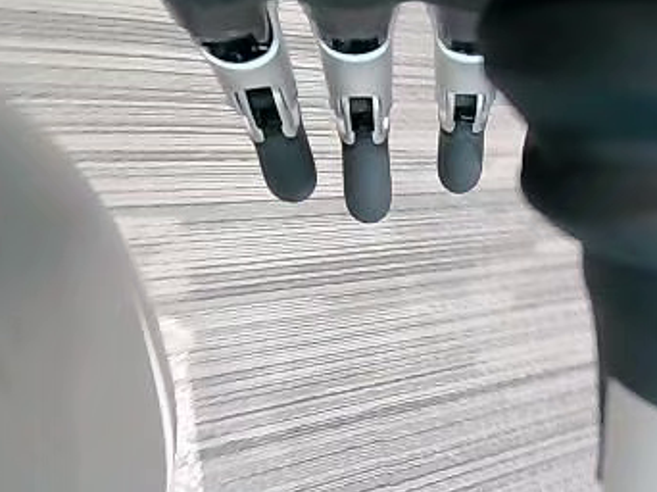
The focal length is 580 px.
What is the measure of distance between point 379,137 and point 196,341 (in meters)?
0.427

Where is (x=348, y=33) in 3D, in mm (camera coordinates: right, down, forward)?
(4, -40, 113)

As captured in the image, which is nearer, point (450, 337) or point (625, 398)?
point (625, 398)

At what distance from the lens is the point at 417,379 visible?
23.93 inches

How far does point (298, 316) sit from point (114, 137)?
0.232 metres

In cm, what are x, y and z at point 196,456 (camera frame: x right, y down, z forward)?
(-11.6, 18.9, 52.7)

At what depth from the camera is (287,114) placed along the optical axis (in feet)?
0.505

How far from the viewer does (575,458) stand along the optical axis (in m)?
0.653

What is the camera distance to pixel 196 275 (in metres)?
0.559

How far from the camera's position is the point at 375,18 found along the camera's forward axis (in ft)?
0.349

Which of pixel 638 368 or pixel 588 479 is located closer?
pixel 638 368

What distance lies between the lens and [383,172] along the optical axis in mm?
173

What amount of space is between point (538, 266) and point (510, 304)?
0.067 metres

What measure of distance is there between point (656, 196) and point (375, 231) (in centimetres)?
58.1

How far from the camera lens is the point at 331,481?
0.559 meters

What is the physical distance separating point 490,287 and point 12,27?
52.6 cm

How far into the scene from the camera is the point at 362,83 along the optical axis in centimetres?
13.9

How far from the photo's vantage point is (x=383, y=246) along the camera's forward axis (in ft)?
2.054

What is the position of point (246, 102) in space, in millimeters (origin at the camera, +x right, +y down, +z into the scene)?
(-19, -34, 147)

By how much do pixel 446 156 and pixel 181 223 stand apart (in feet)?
1.398

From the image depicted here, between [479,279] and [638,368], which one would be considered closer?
[638,368]
